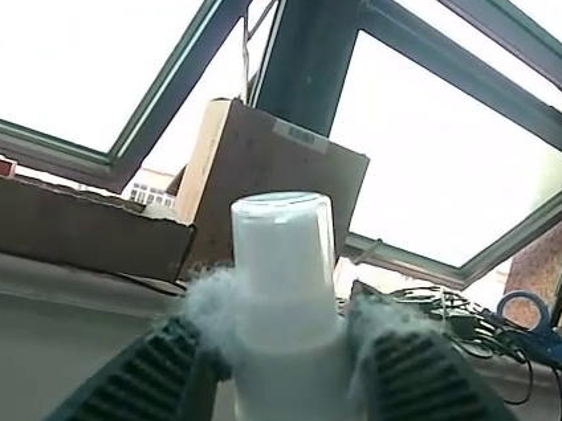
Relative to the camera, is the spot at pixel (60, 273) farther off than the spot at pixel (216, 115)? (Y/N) N
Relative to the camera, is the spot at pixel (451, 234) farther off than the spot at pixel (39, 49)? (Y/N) Y
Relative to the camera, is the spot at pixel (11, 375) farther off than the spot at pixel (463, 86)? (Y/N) N
